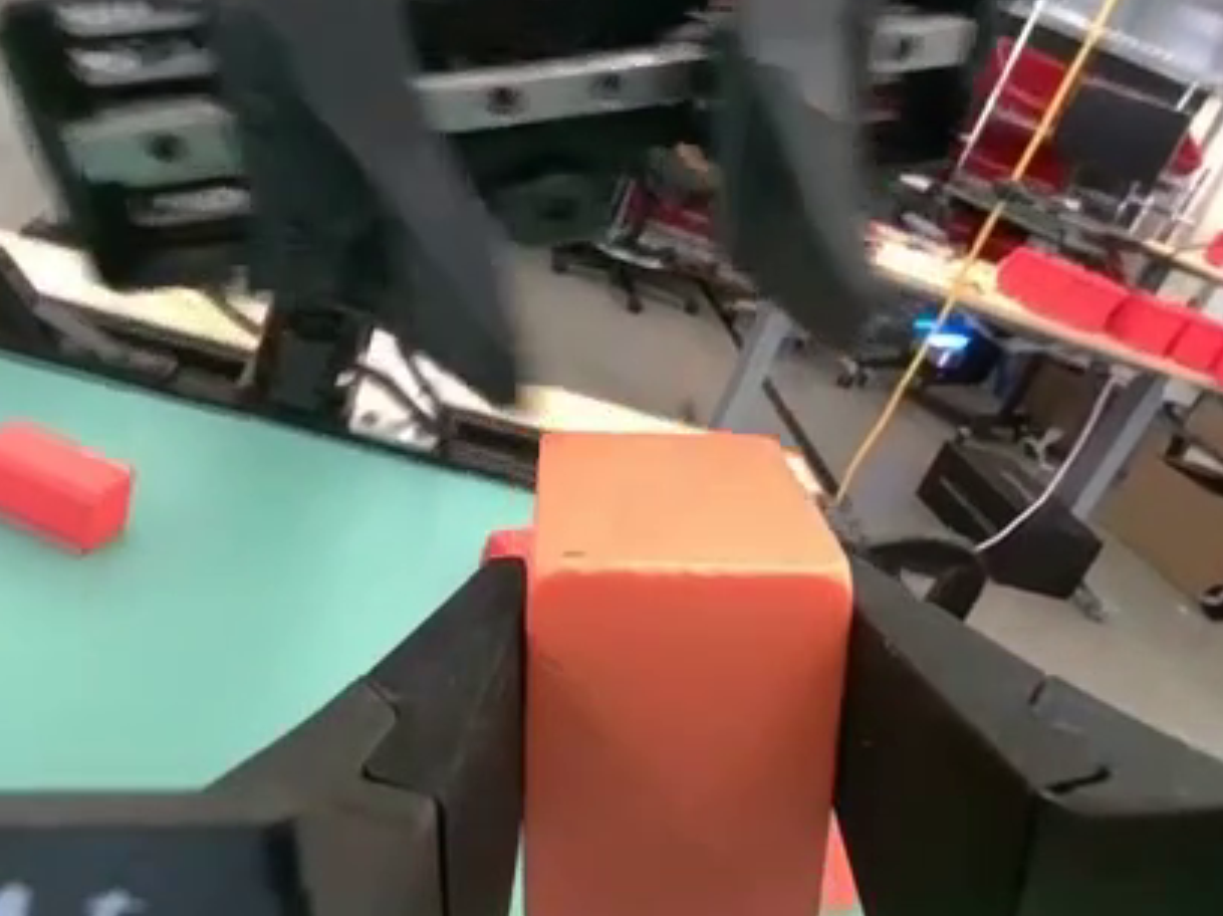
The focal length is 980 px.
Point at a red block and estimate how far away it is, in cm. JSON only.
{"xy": [43, 483], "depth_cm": 39.0}
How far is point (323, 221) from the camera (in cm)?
16.8
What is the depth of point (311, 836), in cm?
3.9
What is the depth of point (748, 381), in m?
2.638
